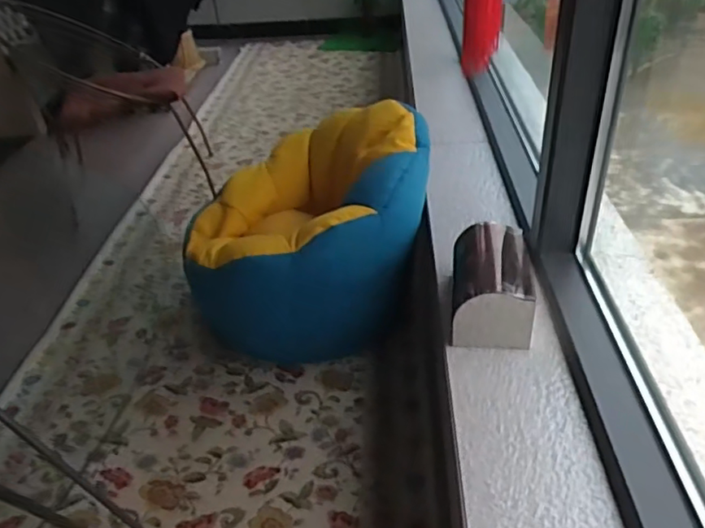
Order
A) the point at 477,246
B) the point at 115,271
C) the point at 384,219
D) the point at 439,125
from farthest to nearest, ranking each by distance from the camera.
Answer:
the point at 115,271, the point at 439,125, the point at 384,219, the point at 477,246

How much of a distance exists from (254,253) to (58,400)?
58.8 cm

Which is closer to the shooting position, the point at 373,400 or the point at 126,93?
the point at 373,400

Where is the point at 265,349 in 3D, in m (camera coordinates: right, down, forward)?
(-0.212, 0.210, 1.436)

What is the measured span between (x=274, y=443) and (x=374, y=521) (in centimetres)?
28.3

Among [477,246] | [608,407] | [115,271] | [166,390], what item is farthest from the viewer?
[115,271]

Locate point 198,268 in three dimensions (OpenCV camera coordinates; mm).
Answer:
(-349, 10, 1339)

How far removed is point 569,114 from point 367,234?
0.48 m

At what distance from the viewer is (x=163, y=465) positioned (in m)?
1.22

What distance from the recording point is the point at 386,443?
122.1 centimetres

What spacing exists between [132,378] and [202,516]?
0.55 metres

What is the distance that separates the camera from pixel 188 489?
3.849ft

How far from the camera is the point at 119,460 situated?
48.71 inches

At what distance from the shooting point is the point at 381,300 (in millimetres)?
1413

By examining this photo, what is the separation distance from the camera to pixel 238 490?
1.16 meters

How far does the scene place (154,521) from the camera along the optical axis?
1108mm

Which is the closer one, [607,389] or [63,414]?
[607,389]

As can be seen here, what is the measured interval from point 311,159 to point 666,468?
120.7cm

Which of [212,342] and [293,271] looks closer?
[293,271]

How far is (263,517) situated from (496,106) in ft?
4.15

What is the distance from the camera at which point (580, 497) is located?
73.2 cm

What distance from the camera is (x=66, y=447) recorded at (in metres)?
1.35

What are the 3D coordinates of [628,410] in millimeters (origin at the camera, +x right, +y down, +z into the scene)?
(379, 201, 786)
